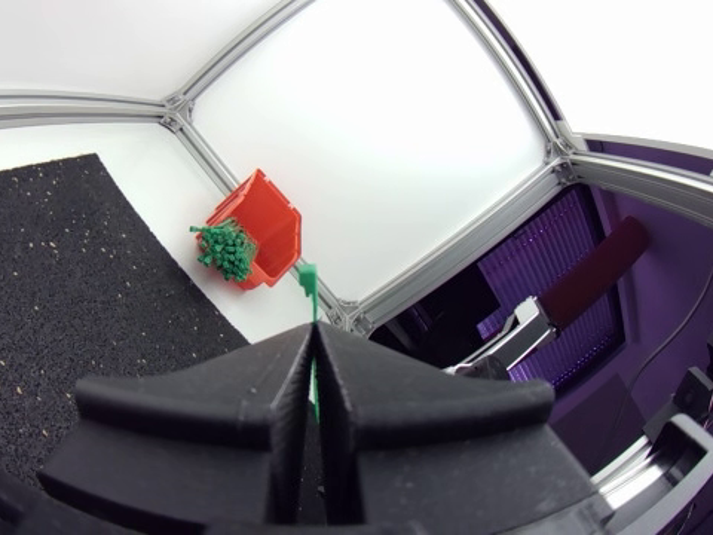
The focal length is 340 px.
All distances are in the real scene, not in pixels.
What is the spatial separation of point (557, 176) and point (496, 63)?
33.0 cm

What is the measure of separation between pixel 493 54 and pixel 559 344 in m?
3.288

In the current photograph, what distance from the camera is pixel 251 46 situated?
0.638m

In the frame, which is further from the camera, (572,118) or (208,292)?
(572,118)

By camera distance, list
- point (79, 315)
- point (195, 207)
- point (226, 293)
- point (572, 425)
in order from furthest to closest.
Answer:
point (572, 425), point (195, 207), point (226, 293), point (79, 315)

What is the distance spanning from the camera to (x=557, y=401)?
2.968 m

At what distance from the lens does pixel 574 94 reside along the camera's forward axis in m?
0.566

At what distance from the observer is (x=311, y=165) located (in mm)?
770

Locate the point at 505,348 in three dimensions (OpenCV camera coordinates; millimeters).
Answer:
(202, 110, 414)

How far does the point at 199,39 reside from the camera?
517 millimetres

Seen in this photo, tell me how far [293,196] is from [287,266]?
0.988 feet

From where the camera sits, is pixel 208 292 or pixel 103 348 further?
pixel 208 292

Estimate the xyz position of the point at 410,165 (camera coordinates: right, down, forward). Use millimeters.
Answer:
(135, -242, 780)

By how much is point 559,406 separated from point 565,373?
1.725 feet

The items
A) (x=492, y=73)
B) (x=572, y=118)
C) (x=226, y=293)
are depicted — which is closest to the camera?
(x=226, y=293)

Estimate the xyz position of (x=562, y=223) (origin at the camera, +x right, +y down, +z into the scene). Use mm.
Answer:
(1873, -351, 2621)

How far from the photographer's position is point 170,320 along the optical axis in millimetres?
358

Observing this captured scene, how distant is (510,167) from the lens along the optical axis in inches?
31.09

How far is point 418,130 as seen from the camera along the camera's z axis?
2.454ft

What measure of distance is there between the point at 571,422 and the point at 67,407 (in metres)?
3.429

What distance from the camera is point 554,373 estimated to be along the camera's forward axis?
3.212m

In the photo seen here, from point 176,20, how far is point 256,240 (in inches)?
19.22

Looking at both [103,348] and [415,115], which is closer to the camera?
[103,348]
